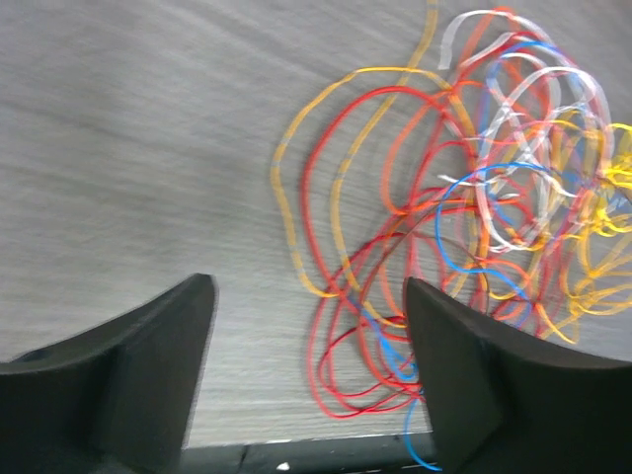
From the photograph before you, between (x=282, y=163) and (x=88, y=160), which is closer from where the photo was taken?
(x=88, y=160)

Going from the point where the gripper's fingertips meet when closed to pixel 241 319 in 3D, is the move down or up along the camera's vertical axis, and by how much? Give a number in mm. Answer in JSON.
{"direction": "down", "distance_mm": 28}

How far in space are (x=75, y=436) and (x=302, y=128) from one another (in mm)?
182

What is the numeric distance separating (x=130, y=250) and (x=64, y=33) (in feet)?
0.32

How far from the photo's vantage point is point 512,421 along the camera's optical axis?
0.225 ft

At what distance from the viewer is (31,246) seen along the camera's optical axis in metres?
0.17

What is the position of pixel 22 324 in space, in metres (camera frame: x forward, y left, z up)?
(0.172, 0.132, -0.038)

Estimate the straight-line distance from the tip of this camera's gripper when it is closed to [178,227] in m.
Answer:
0.08

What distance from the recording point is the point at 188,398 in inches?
4.60

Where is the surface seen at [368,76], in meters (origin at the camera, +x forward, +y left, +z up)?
(0.228, -0.031, 0.096)

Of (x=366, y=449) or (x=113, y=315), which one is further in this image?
(x=366, y=449)

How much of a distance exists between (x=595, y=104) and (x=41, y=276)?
0.42m

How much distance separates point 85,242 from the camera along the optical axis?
0.581 ft

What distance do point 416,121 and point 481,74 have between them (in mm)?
65

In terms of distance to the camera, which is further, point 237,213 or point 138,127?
point 237,213

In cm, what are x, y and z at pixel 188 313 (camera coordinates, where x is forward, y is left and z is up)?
(11.7, 3.9, -2.2)

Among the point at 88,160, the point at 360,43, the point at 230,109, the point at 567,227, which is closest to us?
the point at 88,160

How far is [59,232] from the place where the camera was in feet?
0.56

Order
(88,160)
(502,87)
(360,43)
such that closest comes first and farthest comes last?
(88,160) < (360,43) < (502,87)

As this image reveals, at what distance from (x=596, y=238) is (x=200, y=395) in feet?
1.29

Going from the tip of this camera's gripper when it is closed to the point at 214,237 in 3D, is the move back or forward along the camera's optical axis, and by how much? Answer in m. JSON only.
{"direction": "forward", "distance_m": 0.056}

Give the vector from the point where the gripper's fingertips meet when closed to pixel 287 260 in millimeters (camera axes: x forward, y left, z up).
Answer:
(79, 14, 6)

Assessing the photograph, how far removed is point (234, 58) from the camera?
0.19 m

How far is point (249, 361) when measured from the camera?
230 mm

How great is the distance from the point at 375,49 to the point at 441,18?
0.06 meters

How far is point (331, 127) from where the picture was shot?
0.22m

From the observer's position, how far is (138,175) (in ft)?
0.60
